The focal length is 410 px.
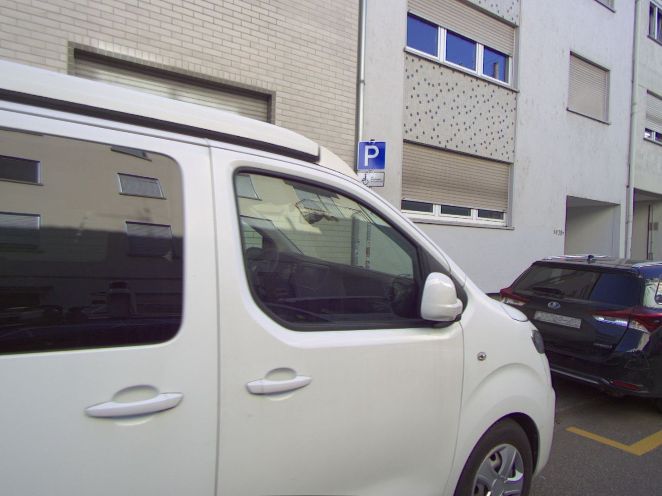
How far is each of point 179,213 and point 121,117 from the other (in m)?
0.40

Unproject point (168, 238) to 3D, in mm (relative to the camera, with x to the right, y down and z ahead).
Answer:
(-422, -23, 1040)

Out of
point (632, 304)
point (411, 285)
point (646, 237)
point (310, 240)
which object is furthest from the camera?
point (646, 237)

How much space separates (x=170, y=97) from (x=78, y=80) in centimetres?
24

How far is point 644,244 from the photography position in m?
14.2

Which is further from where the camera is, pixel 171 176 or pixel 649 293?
pixel 649 293

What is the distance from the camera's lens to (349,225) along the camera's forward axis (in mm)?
1718

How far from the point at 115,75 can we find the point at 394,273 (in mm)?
1237

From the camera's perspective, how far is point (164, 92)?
1198mm

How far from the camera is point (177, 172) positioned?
4.23ft

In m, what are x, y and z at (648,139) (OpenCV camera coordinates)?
(9.39, -3.08, 12.54)

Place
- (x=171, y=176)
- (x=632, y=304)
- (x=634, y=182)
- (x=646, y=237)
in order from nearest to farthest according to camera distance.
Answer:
(x=171, y=176) < (x=632, y=304) < (x=634, y=182) < (x=646, y=237)

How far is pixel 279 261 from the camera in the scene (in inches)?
57.4

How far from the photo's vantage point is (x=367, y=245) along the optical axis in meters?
1.71

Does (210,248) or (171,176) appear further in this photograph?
(171,176)

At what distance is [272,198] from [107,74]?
635 millimetres

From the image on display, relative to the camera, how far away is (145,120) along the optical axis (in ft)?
3.52

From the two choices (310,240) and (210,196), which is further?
(310,240)

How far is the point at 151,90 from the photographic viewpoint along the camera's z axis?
3.70 feet

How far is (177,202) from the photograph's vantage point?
3.55 feet

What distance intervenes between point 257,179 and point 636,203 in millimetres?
16830

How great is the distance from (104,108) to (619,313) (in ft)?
14.4

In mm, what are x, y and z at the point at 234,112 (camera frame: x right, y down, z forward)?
(-336, -455, 1410)
